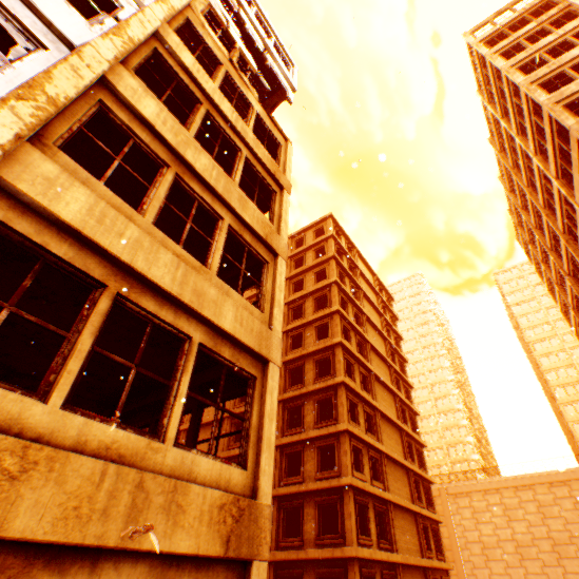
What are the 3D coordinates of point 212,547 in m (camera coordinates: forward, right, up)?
(3.94, -0.91, -3.08)

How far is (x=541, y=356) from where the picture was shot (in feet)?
189

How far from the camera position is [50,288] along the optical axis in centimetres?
548

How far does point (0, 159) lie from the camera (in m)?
3.78

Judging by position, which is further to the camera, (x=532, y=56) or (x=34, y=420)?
(x=532, y=56)

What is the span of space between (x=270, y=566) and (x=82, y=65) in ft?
71.9

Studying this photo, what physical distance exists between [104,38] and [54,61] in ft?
4.23

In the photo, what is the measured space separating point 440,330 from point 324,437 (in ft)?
206

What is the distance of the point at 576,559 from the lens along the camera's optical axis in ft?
117

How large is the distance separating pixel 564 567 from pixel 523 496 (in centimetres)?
762

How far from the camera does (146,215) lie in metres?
5.43

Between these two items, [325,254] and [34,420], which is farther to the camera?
[325,254]

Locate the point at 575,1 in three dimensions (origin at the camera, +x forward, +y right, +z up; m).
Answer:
(20.84, 17.82, 17.85)

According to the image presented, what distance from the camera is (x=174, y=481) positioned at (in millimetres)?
3907

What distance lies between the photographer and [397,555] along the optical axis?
18.1m

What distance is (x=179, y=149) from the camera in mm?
6672

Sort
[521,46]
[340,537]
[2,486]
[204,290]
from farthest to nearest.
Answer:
[521,46], [340,537], [204,290], [2,486]

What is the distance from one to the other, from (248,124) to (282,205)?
109 inches

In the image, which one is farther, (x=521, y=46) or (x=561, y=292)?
(x=561, y=292)

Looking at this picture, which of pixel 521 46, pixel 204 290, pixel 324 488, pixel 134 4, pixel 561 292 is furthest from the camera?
pixel 561 292

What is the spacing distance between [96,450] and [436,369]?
73976 mm

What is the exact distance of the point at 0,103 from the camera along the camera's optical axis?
4.03 metres

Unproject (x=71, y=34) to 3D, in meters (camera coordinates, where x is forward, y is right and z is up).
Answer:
(5.51, -3.30, 3.87)
